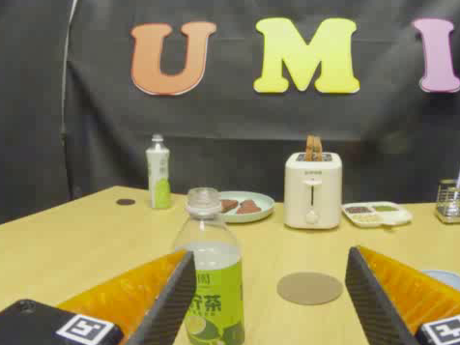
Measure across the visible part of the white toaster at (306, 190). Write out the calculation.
Physical size ≈ 12.1 cm
Endpoints: (284, 190), (341, 190)
Size in the image = 341 − 284 = 57 px
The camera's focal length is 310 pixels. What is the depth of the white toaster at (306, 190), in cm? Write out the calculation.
Distance = focal length × physical size / size in the image = 310 × 12.1 / 57 = 65.8 cm
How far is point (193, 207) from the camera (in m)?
0.230
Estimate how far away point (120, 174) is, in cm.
97.6
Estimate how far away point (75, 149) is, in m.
0.942
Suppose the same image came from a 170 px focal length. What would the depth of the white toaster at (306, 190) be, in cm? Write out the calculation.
Distance = focal length × physical size / size in the image = 170 × 12.1 / 57 = 36.1 cm
